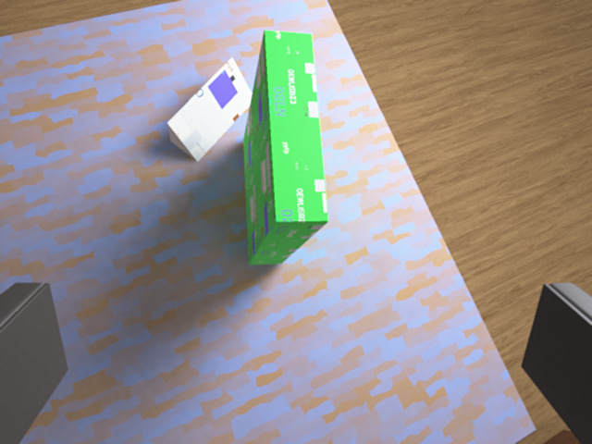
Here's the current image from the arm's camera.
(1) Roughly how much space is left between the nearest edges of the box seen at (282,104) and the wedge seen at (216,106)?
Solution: Approximately 27 mm.
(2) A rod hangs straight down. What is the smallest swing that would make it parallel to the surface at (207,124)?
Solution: Approximately 41°.
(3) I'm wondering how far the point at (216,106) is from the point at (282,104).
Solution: Approximately 241 mm.
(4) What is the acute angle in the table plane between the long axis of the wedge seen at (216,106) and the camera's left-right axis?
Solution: Approximately 54°.
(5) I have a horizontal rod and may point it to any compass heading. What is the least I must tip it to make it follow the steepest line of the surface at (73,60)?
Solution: Approximately 0°.
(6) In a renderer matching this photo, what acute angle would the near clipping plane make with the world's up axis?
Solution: Approximately 72°.
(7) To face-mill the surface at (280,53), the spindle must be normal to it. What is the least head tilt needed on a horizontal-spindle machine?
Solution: Approximately 90°.
